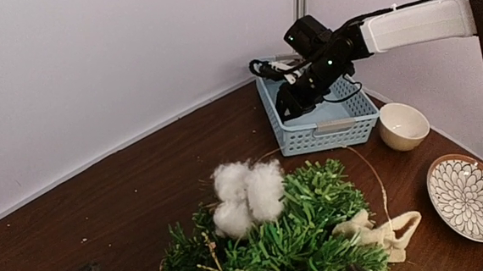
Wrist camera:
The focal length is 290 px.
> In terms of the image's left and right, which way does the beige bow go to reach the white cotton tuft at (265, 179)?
left
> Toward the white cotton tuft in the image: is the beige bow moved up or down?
up
